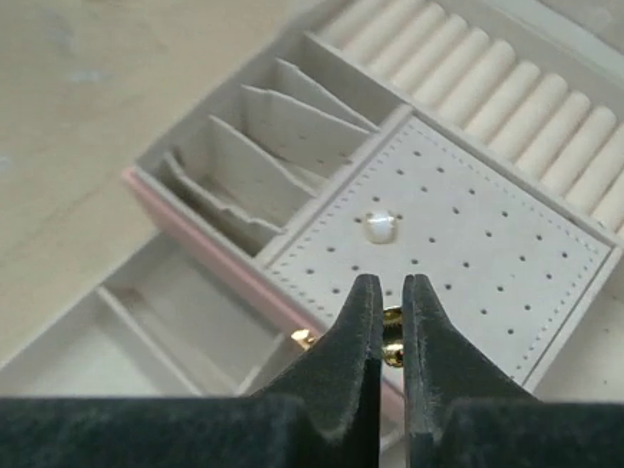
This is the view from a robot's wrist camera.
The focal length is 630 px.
How far back from the spot at <304, 272> is the spot at <465, 36> along the optical axis (centimeters)? A rough figure will do.

5 centimeters.

At what distance from the camera does the spot at <412, 22> appear (centimeters)? A rough figure will do.

30 centimeters.

For this image, is the spot at <227, 134> less than 20 centimeters away from the camera? True or false?

False.

Let me know the depth of the spot at <267, 161>. (in centimeters) A rough figure will do.

26 centimeters.

Where along the depth axis is the spot at <382, 343>, counting from the camera (centimeters)? A rough figure will do.

10 centimeters.

What's the distance to the spot at <32, 297> from the camera position (centimeters)? A rough figure will do.

32 centimeters.

